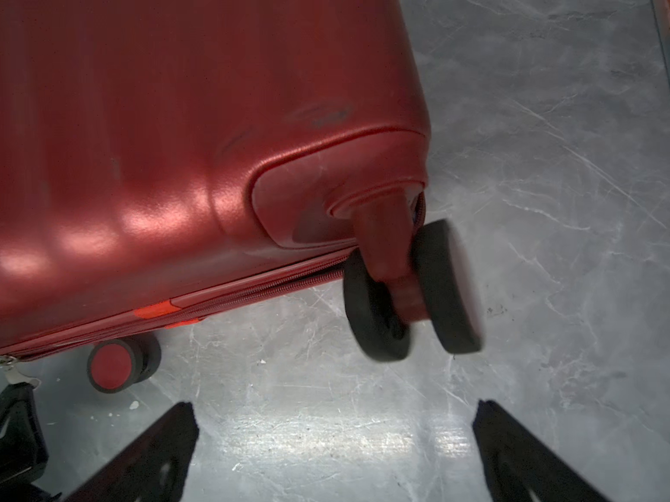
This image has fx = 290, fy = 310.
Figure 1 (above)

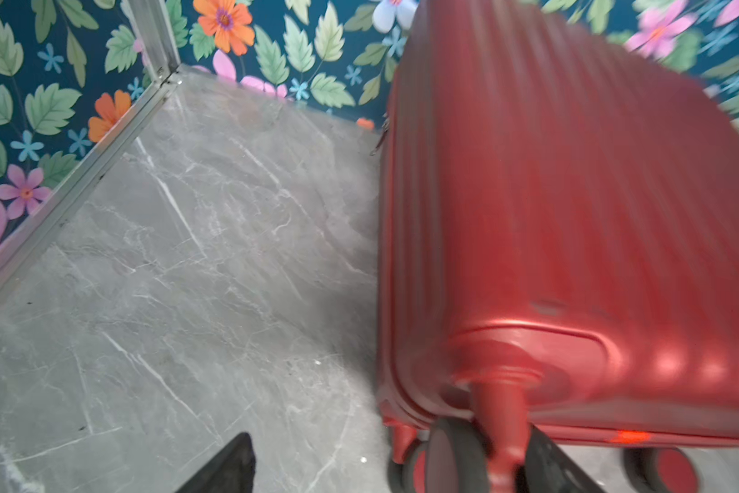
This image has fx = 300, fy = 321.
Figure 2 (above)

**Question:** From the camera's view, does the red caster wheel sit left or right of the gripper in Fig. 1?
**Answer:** Left.

